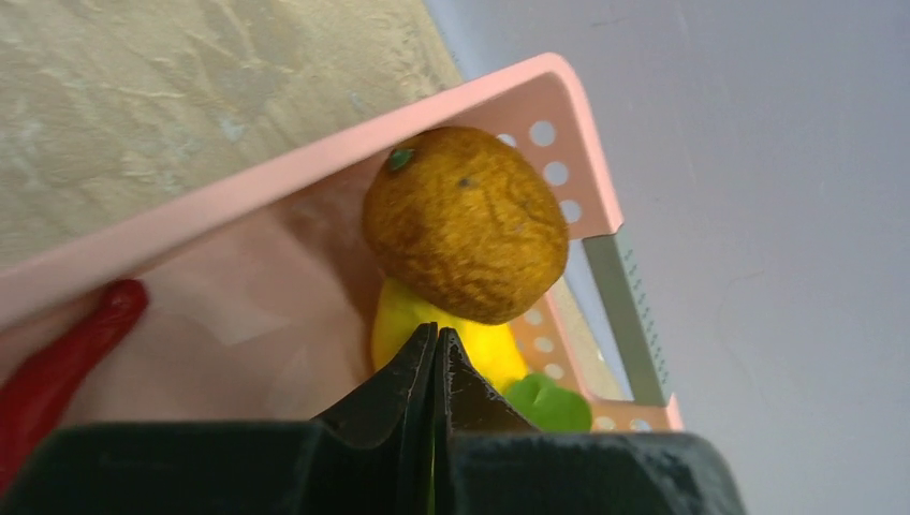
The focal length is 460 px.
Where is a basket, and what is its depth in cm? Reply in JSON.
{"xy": [248, 256], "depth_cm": 14.7}
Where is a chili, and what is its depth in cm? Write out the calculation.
Location: (39, 388)
Opposite edges: (29, 357), (74, 392)
Apparent size = sqrt((74 - 29)^2 + (392 - 357)^2) = 57 px
True size: about 1.2 cm
Distance = focal length * true size / apparent size = 460 * 1.2 / 57 = 9.7 cm
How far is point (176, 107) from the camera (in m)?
0.137
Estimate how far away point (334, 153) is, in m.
0.097
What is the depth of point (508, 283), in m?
0.129
